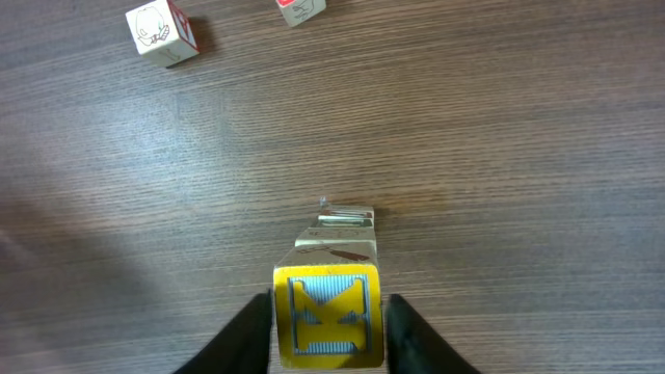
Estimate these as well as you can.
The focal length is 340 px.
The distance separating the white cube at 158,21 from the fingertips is 22 centimetres.
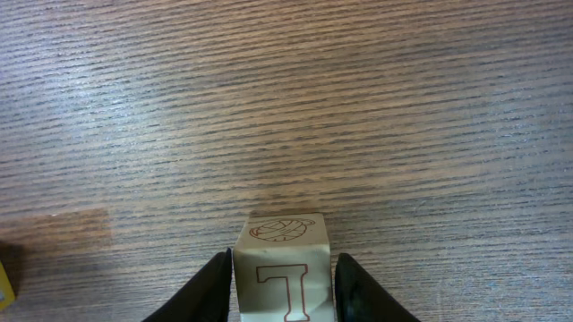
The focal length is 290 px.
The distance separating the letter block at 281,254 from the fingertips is 1 centimetre.
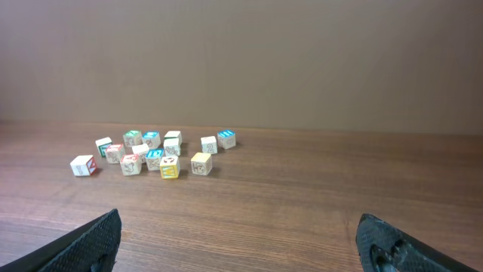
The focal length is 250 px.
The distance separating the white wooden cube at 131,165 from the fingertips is 42 centimetres.
